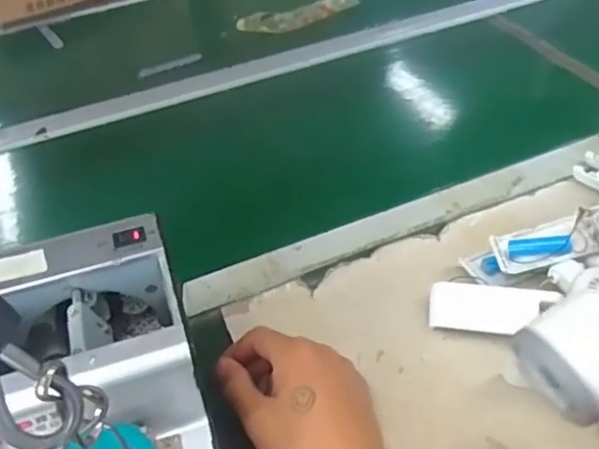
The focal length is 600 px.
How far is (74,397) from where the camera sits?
0.139 metres

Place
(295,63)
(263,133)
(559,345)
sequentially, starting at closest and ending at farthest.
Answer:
1. (559,345)
2. (295,63)
3. (263,133)

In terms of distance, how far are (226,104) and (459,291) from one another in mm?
572

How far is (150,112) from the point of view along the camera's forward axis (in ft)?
2.722

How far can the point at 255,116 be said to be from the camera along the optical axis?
1.007m

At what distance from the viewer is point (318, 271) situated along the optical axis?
55.0cm

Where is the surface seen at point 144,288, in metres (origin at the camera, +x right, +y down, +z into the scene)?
(-0.105, 0.042, 0.402)

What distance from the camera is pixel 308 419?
1.273ft

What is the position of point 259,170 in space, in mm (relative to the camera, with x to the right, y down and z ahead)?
(-71, -95, 1048)

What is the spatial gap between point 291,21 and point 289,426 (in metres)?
0.704

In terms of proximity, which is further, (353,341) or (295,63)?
(295,63)

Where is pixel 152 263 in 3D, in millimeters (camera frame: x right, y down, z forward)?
(-95, 25, 384)

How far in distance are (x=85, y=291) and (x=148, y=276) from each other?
0.041 metres

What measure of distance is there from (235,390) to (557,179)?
404 mm

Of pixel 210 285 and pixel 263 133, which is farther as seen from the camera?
pixel 263 133

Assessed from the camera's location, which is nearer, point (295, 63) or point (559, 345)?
point (559, 345)

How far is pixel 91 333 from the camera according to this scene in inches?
14.44

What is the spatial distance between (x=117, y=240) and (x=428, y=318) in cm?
26.9

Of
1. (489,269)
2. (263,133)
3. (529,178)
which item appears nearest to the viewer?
(489,269)

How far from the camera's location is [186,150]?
3.036ft

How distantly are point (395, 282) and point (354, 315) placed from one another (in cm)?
5.1

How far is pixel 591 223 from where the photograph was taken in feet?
1.683

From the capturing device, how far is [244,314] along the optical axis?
0.524 metres
